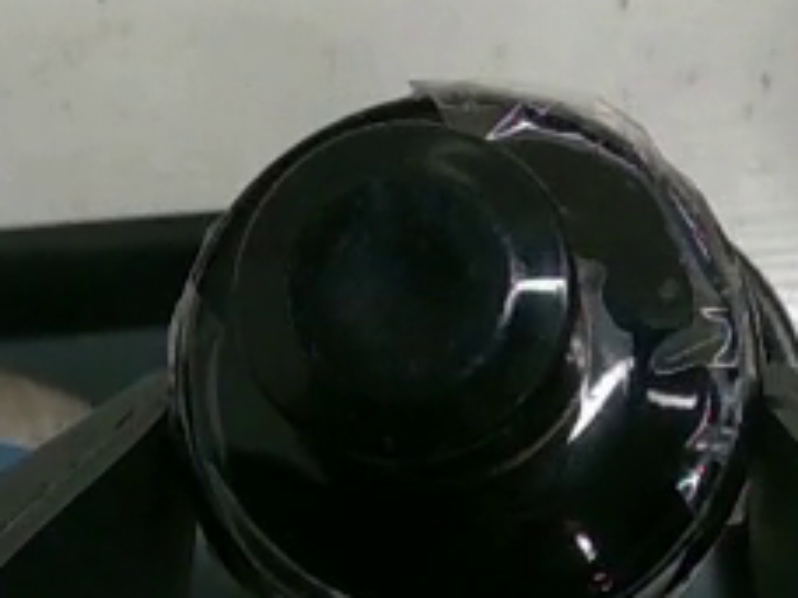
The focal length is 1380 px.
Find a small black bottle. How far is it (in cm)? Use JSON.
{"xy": [467, 333], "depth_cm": 10.4}
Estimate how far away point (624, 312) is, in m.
0.125
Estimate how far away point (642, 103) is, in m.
0.261
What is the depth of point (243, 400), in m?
0.122
